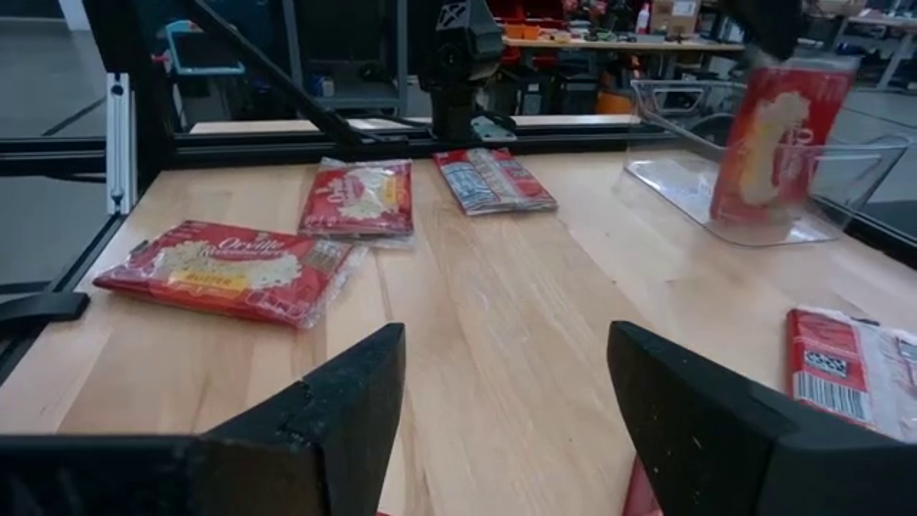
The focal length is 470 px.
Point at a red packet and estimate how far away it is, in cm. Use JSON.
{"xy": [797, 91], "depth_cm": 39.5}
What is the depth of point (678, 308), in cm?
35.9
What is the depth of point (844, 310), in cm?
37.0
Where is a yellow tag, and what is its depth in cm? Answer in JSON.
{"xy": [189, 277], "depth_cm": 33.5}
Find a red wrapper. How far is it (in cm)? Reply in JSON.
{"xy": [244, 273], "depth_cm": 34.4}
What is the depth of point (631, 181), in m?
0.570
